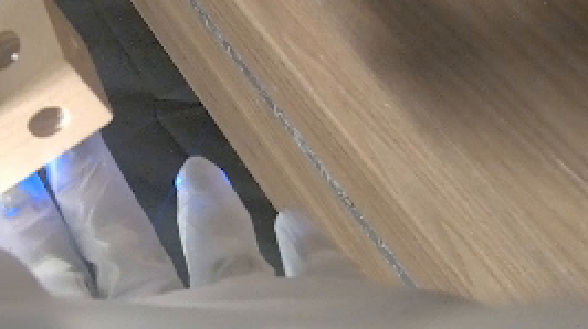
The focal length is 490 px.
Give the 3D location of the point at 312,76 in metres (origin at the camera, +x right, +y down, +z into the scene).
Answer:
(0.007, -0.044, 0.305)

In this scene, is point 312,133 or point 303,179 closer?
point 312,133

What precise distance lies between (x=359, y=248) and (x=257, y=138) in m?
0.153

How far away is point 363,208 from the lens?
0.355 m

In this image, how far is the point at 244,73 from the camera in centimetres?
42.7

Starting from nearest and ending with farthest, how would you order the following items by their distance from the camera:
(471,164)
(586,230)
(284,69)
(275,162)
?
(586,230) < (471,164) < (284,69) < (275,162)

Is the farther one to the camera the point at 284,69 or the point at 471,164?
the point at 284,69

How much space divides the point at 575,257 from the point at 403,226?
0.119m

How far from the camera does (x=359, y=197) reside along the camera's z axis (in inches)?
13.78

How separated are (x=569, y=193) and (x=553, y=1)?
58 millimetres

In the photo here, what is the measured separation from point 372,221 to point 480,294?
92 millimetres

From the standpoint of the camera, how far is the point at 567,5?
148 millimetres

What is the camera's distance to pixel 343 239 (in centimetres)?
43.5

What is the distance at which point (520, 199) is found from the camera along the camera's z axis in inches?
8.06

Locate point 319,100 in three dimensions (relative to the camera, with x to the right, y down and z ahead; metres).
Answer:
(0.011, -0.033, 0.317)

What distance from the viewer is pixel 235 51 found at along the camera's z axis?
416 mm

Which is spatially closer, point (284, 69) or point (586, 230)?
point (586, 230)

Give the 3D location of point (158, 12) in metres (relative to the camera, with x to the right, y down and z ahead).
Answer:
(-0.165, -0.168, 0.605)

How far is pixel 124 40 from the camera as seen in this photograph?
74.9 cm

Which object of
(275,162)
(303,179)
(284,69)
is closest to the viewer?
(284,69)

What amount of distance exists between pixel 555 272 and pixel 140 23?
0.680 m

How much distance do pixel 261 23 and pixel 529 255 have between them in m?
0.190

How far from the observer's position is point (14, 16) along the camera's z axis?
4.92 inches
